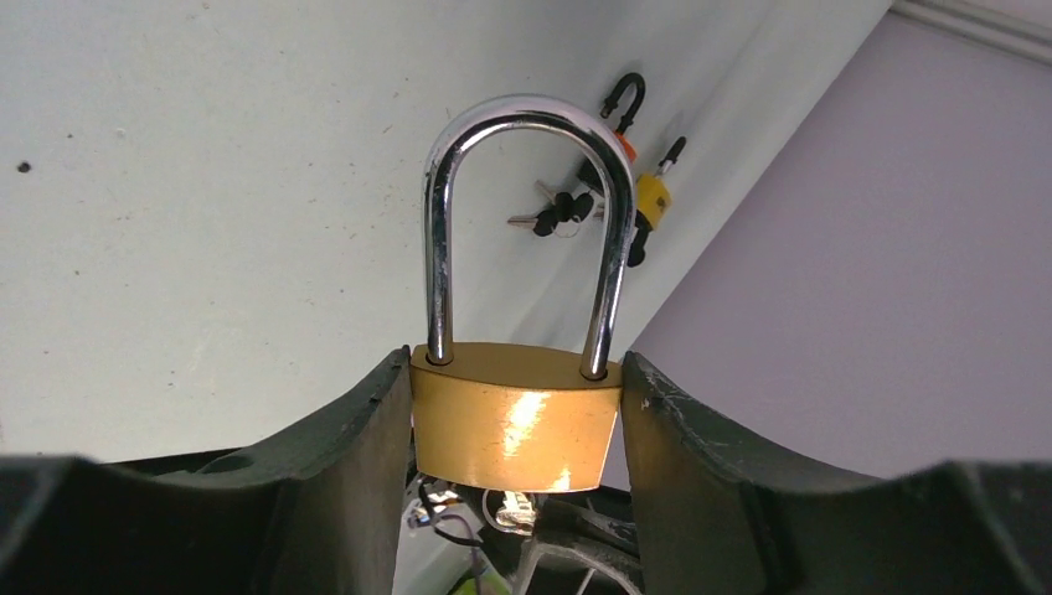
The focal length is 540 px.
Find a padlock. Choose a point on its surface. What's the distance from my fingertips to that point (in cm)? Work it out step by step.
Where the fingertips would meet: pixel (524, 366), depth ≈ 14.9 cm
Padlock: pixel (512, 408), depth ≈ 13.2 cm
Ahead = object depth - fingertip depth = 13.2 - 14.9 = -1.7 cm
Right of the fingertips ≈ -0.3 cm
Down from the fingertips ≈ 0.8 cm
Straight-line distance = √(ahead² + right² + down²) = √((-1.7)² + (-0.3)² + 0.8²) = 1.9 cm
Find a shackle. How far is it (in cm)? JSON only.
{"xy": [535, 112], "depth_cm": 10.7}
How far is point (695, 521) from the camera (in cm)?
7.8
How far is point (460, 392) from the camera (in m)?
0.13
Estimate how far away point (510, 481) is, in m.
0.14
